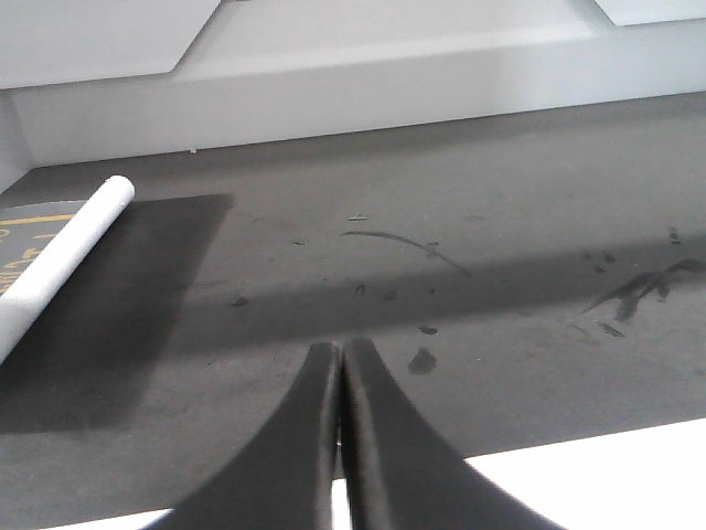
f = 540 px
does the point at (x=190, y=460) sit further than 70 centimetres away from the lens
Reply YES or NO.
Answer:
NO.
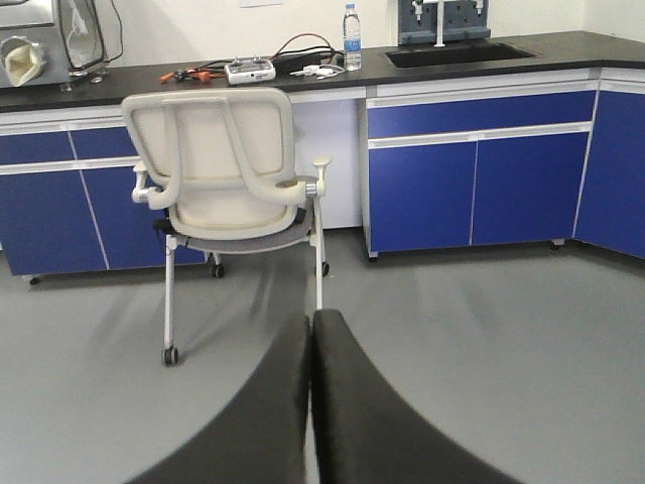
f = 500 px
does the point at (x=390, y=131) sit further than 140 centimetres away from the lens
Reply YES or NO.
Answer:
YES.
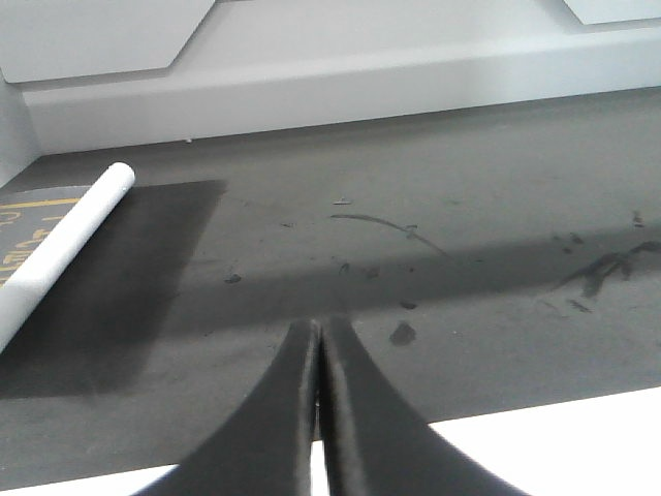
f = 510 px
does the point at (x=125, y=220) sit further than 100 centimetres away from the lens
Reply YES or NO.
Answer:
NO.
